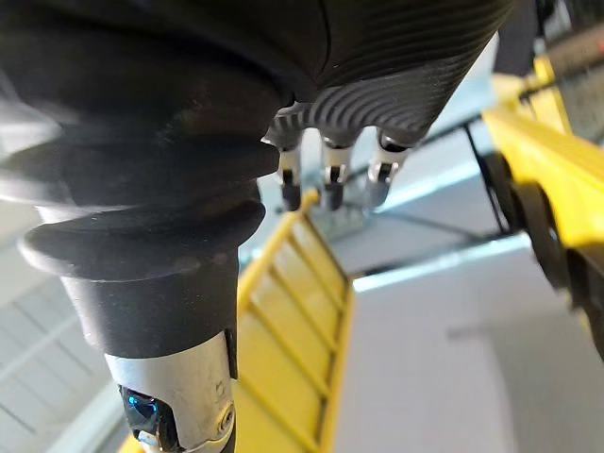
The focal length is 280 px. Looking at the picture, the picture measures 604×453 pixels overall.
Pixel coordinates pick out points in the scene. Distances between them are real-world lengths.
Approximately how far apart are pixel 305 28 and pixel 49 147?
0.047 meters

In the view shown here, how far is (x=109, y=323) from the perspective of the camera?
0.063 meters

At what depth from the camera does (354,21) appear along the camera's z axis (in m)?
0.054

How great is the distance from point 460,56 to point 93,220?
87 millimetres

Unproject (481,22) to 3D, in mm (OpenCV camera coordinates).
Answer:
(41, -47, 62)

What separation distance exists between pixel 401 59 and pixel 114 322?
0.291ft

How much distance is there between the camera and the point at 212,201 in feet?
0.198

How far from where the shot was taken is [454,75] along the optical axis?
0.247 feet

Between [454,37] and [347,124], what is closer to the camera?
[454,37]

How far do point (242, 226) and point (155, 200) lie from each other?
0.065ft

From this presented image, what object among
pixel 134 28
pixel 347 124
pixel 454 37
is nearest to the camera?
pixel 134 28

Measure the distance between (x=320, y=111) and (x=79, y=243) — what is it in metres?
0.076

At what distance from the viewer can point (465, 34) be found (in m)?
0.061

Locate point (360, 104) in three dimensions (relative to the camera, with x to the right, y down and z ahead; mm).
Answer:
(20, -40, 87)

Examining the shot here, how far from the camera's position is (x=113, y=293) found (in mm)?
62

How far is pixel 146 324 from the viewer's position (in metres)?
0.065

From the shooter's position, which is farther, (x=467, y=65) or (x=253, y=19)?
(x=467, y=65)

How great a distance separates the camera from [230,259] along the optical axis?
0.073 m

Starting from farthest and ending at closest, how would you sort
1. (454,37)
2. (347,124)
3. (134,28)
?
(347,124)
(454,37)
(134,28)

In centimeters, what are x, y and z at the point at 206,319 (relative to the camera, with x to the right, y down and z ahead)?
(-2.2, 2.0, 7.1)

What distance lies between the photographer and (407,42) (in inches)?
2.41

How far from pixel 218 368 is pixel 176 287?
0.026 meters

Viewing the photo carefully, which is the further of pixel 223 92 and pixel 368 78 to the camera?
pixel 368 78
